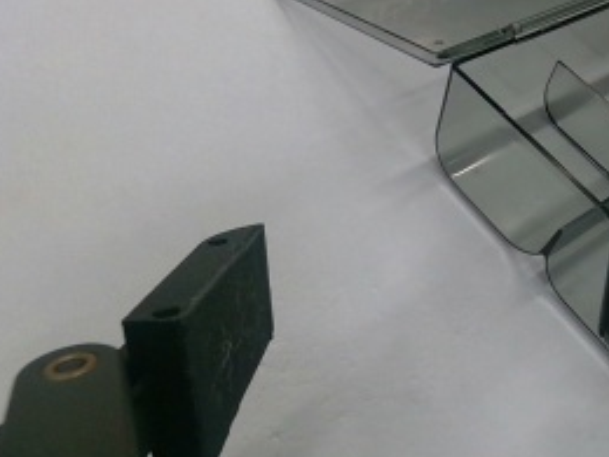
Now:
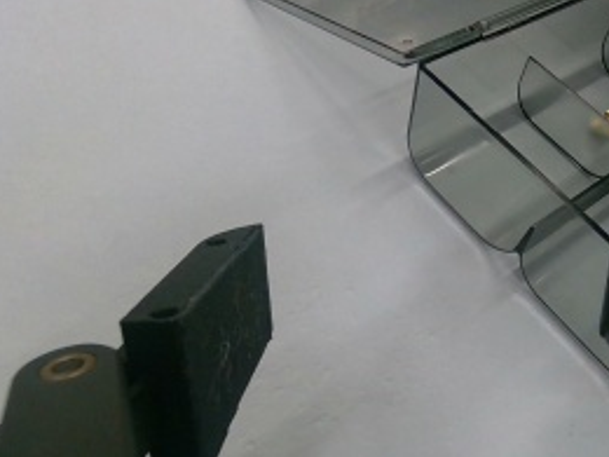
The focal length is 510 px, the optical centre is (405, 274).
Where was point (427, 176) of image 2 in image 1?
[454, 177]
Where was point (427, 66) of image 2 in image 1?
[460, 67]
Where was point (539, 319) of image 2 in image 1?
[563, 322]
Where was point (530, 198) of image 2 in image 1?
[558, 200]
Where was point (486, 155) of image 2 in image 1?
[515, 157]
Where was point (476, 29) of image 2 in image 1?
[509, 31]
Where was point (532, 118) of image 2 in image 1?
[558, 122]
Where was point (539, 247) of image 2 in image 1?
[566, 249]
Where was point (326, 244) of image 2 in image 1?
[352, 241]
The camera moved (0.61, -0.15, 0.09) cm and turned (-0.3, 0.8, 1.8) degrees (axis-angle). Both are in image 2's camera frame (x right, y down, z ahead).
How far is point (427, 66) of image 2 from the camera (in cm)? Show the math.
In image 1: (460, 67)
Lens distortion: small
Without the rotation = (460, 67) rotated by (0.3, -0.8, -1.8) degrees = (446, 63)
Shift in x = 446 - 427 = 19 px
Pixels from centre = 446 - 405 = 41 px
Depth = (focal length · move right - pixels from centre · move ahead) / shift = (510 · 0.61 - 41 · 0.09) / 19 = (311.1 - 3.69) / 19 = 307.41 / 19 = 16.2 cm
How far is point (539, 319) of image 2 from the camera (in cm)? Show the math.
In image 1: (563, 322)
Lens distortion: small
Without the rotation = (563, 322) rotated by (0.3, -0.8, -1.8) degrees = (557, 314)
Shift in x = 557 - 539 = 18 px
Pixels from centre = 557 - 405 = 152 px
Depth = (focal length · move right - pixels from centre · move ahead) / shift = (510 · 0.61 - 152 · 0.09) / 18 = (311.1 - 13.68) / 18 = 297.42 / 18 = 16.5 cm
